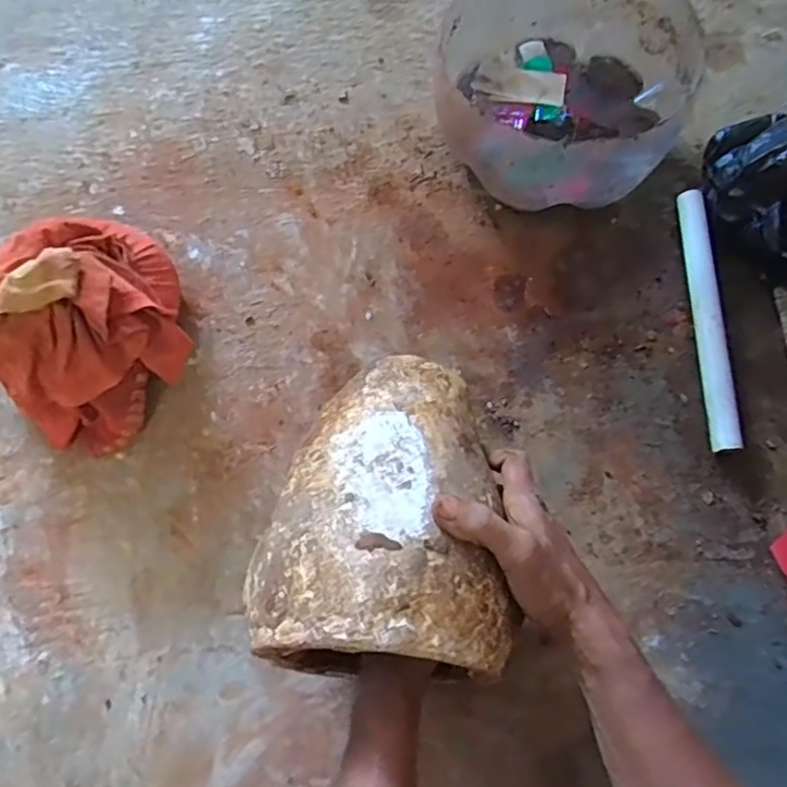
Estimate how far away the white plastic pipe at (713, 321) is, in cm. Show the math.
Opposite edges: (687, 190), (728, 450)
Actual size ≈ 25.0 cm
Apparent size = √((728 − 687)² + (450 − 190)²) = 263 px
Focal length ≈ 640 px
Distance from the camera = focal length × actual size / apparent size = 640 × 25.0 / 263 = 60.8 cm
